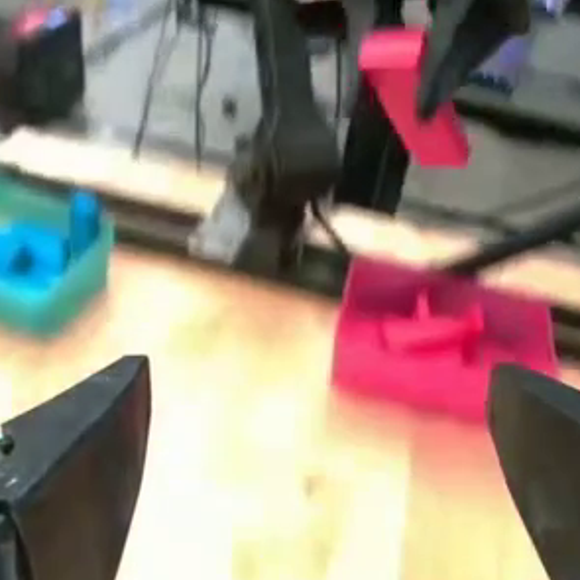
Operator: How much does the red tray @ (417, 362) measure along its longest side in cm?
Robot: 19.0 cm
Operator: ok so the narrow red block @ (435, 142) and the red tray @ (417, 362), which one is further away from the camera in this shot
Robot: The red tray
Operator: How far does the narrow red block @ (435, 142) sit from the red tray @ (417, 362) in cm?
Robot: 27.4 cm
